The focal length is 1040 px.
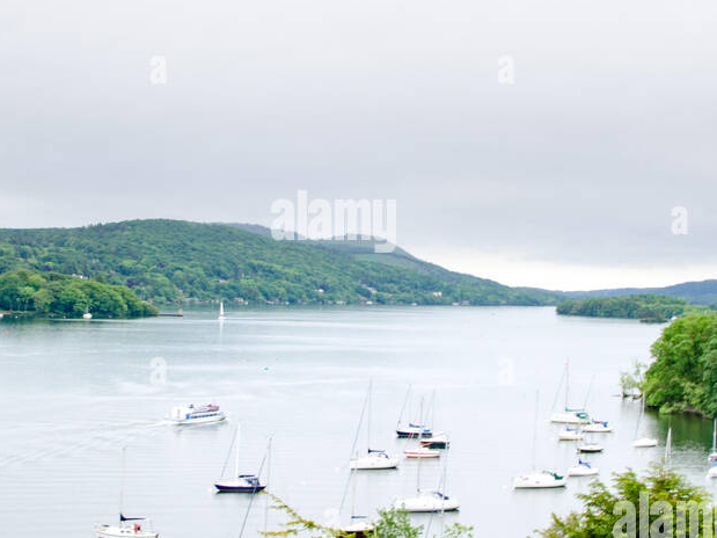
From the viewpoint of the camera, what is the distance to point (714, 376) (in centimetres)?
5512

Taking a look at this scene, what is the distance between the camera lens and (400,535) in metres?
27.7

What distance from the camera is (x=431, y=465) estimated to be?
4644cm

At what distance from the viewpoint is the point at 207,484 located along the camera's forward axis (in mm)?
40247

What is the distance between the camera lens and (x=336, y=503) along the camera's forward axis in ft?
122

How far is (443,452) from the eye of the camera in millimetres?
48110

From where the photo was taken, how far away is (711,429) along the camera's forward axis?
53.3 m

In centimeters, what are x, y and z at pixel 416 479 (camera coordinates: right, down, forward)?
(234, 854, 4223)

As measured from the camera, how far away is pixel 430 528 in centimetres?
3557

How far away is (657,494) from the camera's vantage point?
19108mm
